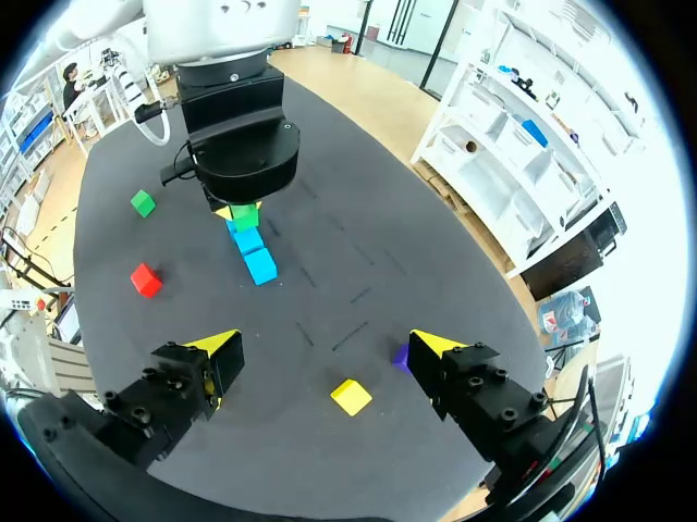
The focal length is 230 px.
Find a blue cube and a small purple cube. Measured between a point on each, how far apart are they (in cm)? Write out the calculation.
Blue cube: at (259, 263), depth ≈ 25.7 cm
Small purple cube: at (400, 359), depth ≈ 24.7 cm
Gap in the image plane ≈ 20.1 cm
Depth gap = 25.7 − 24.7 = 1.0 cm
Distance = √(gap in the image plane² + depth gap²) = √(20.1² + 1.0²) = 20.1 cm
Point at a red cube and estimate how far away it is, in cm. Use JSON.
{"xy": [146, 282], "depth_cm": 21.6}
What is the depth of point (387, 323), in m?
0.28
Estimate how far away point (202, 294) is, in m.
0.25
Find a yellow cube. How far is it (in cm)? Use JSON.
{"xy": [350, 396], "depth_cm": 20.4}
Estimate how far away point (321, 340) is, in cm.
25.6
